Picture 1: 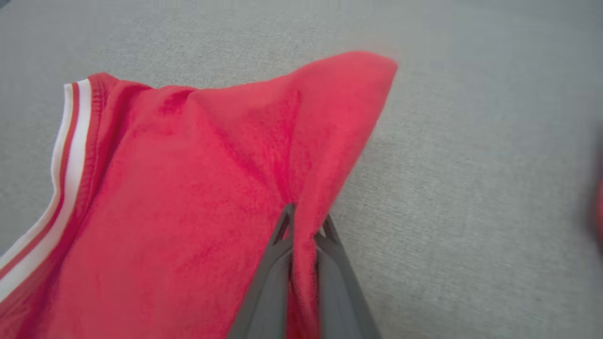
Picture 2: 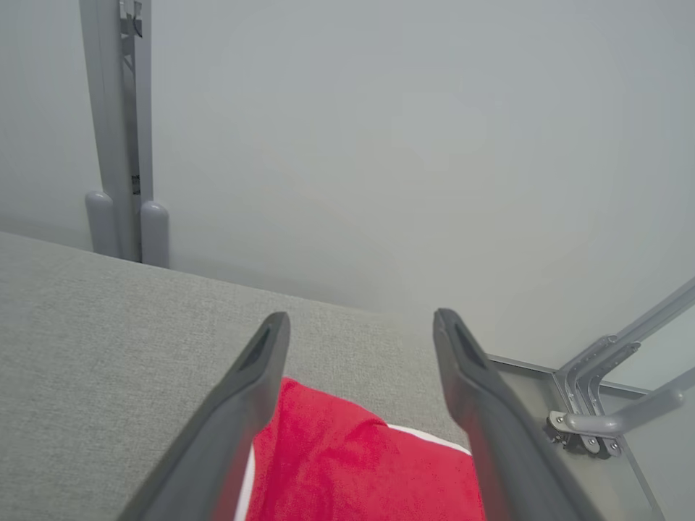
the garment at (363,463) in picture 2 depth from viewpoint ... 7.4 inches
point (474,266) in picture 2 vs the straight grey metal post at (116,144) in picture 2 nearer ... The straight grey metal post at (116,144) in picture 2
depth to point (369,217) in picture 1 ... 5.2 inches
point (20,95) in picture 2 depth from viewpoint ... 17.6 inches
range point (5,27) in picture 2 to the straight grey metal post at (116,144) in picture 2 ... 6.2 inches
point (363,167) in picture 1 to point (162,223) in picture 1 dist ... 4.9 inches
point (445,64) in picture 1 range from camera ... 6.7 inches
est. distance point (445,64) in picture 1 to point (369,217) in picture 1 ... 5.3 inches
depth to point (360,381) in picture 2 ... 11.3 inches
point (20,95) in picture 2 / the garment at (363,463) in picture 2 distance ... 22.8 inches
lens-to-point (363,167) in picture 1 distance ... 5.7 inches
